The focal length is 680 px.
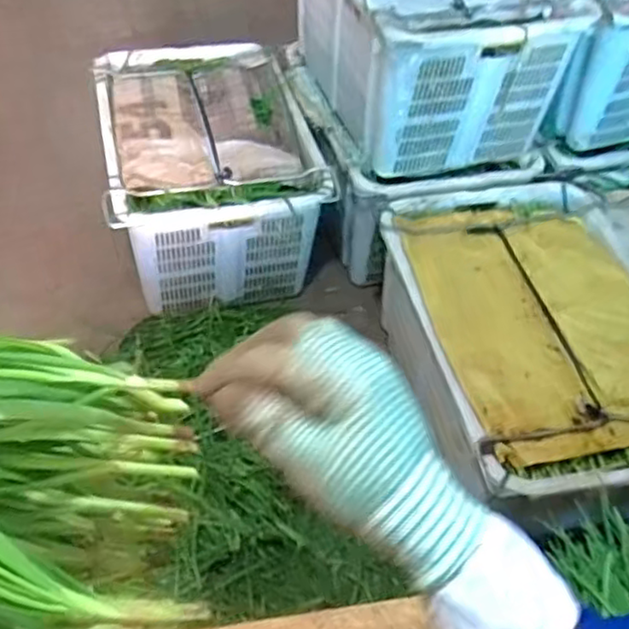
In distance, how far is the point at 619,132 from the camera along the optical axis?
1694mm

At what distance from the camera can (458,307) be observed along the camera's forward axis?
127.6cm

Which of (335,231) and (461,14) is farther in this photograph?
(335,231)

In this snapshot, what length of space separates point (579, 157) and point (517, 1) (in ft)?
1.542

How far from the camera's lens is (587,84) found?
5.124 feet

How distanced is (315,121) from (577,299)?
2.465 ft

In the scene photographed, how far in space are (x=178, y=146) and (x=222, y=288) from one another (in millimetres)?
360

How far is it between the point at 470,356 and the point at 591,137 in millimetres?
784

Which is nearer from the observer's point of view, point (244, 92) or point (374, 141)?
point (374, 141)

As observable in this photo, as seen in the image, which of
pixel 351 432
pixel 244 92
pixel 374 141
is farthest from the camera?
pixel 244 92

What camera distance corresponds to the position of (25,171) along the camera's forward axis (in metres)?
2.183

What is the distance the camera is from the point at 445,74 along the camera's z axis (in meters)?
1.352

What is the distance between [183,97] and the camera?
5.542 ft

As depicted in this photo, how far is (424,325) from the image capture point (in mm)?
1318

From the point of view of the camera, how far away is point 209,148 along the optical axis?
1.577m

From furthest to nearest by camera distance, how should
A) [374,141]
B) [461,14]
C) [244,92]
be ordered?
[244,92]
[374,141]
[461,14]

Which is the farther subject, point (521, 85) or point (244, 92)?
point (244, 92)

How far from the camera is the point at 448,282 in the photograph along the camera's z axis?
131.6 centimetres

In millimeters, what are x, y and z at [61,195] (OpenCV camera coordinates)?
(-797, -373, 2114)

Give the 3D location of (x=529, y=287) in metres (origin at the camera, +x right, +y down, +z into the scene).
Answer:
(0.424, -0.054, 1.361)

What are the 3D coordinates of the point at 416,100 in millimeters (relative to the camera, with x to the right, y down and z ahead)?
(207, -434, 1378)

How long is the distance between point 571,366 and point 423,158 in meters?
0.575

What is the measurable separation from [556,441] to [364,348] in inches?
37.97
